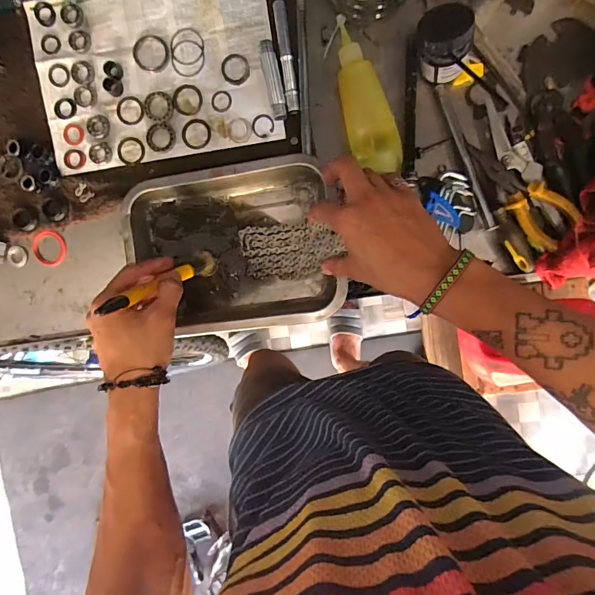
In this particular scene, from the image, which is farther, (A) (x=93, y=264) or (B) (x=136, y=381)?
(A) (x=93, y=264)

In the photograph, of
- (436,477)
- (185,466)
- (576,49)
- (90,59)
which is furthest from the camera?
(185,466)

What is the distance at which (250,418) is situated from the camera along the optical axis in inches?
23.97

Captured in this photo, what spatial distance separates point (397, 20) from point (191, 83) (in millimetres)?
262

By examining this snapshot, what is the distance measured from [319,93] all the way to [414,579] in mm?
483

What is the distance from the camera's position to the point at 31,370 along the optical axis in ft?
4.158

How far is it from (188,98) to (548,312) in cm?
45.7

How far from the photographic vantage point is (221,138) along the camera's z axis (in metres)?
0.494

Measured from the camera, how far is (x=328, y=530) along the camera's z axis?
28.6 centimetres

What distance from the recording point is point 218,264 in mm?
503

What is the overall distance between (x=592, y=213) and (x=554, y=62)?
0.615 feet

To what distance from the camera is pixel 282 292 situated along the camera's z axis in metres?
0.495

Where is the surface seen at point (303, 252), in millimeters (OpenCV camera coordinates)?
(7, -52, 454)

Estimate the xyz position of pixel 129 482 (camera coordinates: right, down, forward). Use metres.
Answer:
(-0.146, 0.160, 0.346)

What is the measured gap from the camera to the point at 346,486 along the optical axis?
0.322m

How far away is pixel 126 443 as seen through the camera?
13.72 inches

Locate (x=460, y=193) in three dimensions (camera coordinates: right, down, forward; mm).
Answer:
(192, -123, 471)

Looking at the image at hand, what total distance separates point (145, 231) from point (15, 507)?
1.711m

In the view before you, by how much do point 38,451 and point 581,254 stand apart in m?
1.900

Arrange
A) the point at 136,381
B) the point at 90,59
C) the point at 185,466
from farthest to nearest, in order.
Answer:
the point at 185,466 → the point at 90,59 → the point at 136,381

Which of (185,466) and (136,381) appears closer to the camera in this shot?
(136,381)

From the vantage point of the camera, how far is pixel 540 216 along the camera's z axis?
477 millimetres

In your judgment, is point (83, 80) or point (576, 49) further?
point (83, 80)
